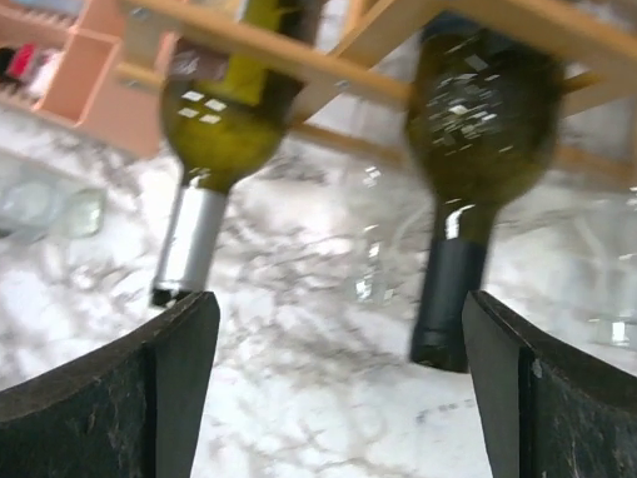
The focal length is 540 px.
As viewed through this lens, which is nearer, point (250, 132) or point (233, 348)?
point (250, 132)

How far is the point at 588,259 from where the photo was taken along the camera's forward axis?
1.168ft

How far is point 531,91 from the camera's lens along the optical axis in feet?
0.727

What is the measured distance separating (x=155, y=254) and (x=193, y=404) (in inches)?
16.37

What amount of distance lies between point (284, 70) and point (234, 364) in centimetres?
26.7

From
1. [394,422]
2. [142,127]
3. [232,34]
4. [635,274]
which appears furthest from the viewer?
[142,127]

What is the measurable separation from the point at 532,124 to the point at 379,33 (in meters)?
0.080

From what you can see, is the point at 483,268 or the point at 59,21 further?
the point at 59,21

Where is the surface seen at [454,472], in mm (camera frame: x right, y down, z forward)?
(94, 160, 366)

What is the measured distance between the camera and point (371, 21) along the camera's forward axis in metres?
0.237

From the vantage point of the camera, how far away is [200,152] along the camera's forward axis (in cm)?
30.5

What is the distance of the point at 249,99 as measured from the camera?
0.967 ft

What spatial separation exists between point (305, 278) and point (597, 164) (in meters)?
0.236

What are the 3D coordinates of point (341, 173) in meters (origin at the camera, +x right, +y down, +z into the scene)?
(0.020, -0.055, 0.456)

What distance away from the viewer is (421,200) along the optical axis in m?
0.419

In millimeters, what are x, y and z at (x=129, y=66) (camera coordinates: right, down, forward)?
(-117, -108, 348)

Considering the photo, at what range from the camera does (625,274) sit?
1.129ft

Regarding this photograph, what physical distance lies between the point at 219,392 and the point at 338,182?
202mm

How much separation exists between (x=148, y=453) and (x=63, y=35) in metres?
0.547

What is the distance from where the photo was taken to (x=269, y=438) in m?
0.433

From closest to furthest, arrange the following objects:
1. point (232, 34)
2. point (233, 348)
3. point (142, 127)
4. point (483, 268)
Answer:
point (483, 268) < point (232, 34) < point (233, 348) < point (142, 127)

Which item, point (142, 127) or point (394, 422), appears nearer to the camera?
point (394, 422)

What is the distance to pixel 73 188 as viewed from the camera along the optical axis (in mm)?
593
